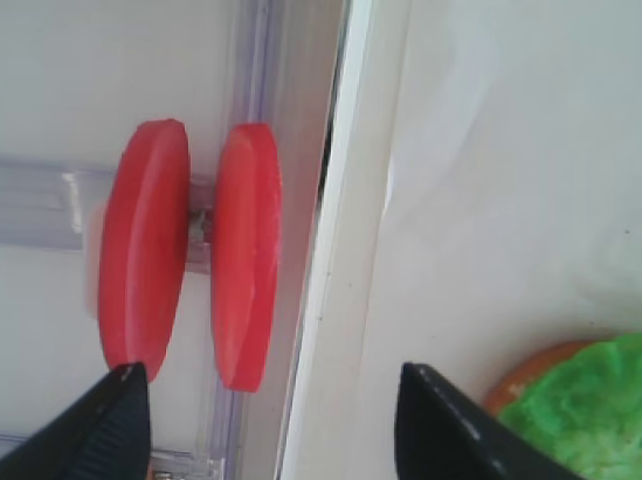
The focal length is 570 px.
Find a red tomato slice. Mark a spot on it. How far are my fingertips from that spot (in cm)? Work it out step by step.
Where the fingertips would meet: pixel (273, 386), depth ≈ 12.1 cm
Red tomato slice: pixel (246, 250), depth ≈ 14.2 cm
Forward = object depth - fingertip depth = 14.2 - 12.1 = 2.1 cm
Right of the fingertips ≈ -0.7 cm
Down from the fingertips ≈ -2.9 cm
Distance = √(forward² + right² + down²) = √(2.1² + (-0.7)² + (-2.9)²) = 3.6 cm
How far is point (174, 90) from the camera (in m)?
0.205
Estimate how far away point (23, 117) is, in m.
0.211
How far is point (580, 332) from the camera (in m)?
0.230
